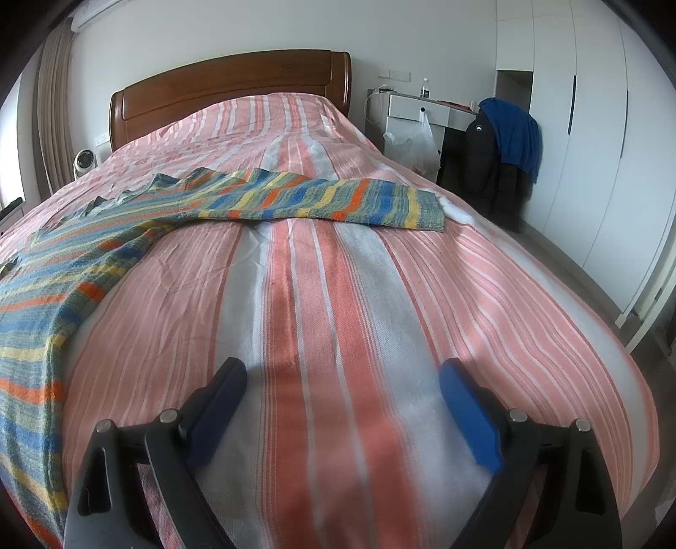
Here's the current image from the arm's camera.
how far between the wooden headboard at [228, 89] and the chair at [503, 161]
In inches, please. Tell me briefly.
I get 72.6 inches.
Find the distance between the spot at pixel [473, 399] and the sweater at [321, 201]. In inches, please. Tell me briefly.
It comes to 8.2 inches.
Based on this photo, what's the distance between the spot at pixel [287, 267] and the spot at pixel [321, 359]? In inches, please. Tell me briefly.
I get 2.8 inches.
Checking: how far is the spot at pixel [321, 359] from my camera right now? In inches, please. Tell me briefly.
The camera is 4.2 inches from the spot at pixel [321, 359].
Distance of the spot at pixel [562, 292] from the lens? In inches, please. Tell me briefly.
It's roughly 5.2 inches from the lens.
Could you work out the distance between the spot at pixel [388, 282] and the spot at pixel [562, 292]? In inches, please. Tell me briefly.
Roughly 5.1 inches in a straight line.
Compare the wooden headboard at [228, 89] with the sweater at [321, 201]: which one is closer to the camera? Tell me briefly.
The sweater is nearer the lens.
